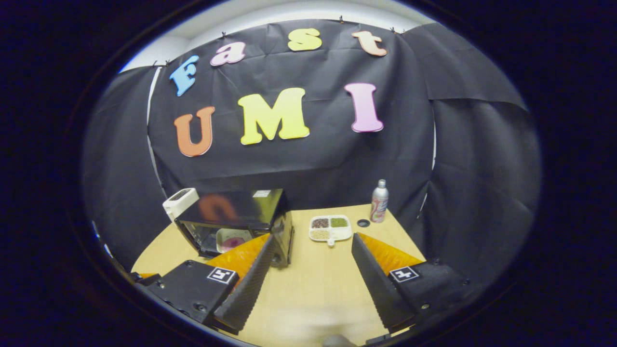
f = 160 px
### Compute the norm of the vector from the snack dish at pixel (330, 228) to the bottle at pixel (379, 201). Report lengths in mm. Answer in JSON.
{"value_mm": 215}

### the depth at the spot at (251, 99), in mm? Answer in JSON.
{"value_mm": 634}

### Tell me how far it is between the spot at (313, 102) and the spot at (401, 273). Report lengths in mm. Answer in JSON.
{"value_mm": 743}

### From this vantage point, how far off is the snack dish at pixel (330, 228), in mm? Answer in JSON.
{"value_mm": 542}

